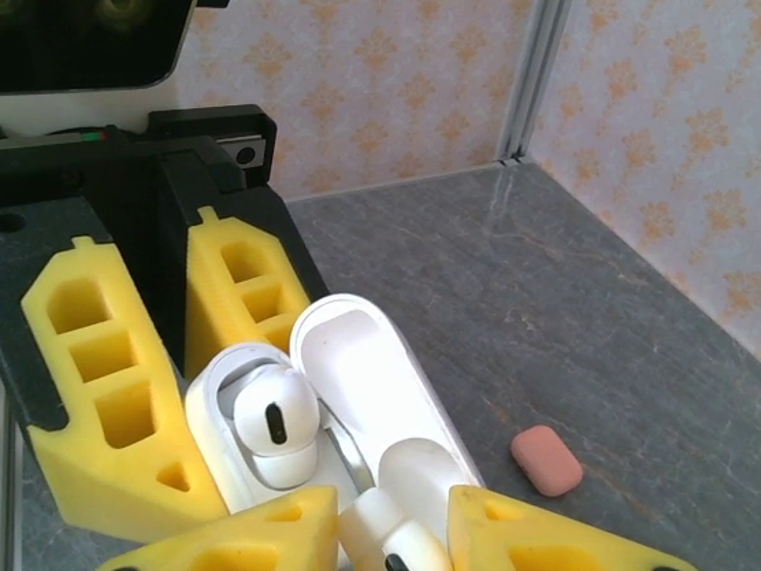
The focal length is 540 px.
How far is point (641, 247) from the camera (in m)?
0.721
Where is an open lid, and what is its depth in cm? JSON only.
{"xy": [362, 375], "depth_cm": 10.3}
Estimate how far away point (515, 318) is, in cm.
59.1
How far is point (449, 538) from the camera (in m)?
0.092
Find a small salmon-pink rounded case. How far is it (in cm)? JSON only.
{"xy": [546, 460], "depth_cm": 44.6}
